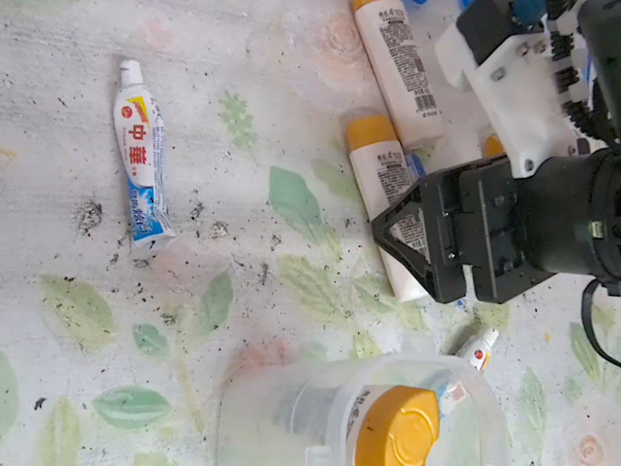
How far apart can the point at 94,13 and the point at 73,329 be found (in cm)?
16.6

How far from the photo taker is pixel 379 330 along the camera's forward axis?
341 millimetres

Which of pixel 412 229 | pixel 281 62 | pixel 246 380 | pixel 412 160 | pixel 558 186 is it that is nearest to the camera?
pixel 558 186

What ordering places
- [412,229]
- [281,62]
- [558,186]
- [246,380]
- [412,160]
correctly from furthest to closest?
[412,160] > [281,62] > [412,229] > [246,380] > [558,186]

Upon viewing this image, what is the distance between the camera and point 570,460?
15.82 inches

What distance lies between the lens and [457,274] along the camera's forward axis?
275mm

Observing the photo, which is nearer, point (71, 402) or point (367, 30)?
point (71, 402)

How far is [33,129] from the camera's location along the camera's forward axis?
0.269 m

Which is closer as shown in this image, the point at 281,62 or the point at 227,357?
the point at 227,357

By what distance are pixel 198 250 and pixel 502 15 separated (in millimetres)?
203

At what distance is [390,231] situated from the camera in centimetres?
32.6

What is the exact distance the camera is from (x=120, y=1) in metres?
0.306

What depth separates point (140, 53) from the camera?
304 millimetres

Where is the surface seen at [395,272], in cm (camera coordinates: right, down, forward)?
(5.7, 2.5, 34.4)

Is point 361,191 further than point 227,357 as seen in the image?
Yes

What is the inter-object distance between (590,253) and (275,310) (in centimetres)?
17.2

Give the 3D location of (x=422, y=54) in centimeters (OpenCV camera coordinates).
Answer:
(9.0, -13.4, 41.4)

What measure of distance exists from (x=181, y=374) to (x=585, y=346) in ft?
1.142

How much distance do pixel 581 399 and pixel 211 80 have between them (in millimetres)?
375

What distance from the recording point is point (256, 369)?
0.298 meters

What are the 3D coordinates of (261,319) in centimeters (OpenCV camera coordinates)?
(-2.8, 4.8, 30.4)

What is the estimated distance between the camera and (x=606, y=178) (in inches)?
9.04

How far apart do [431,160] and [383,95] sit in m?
0.062
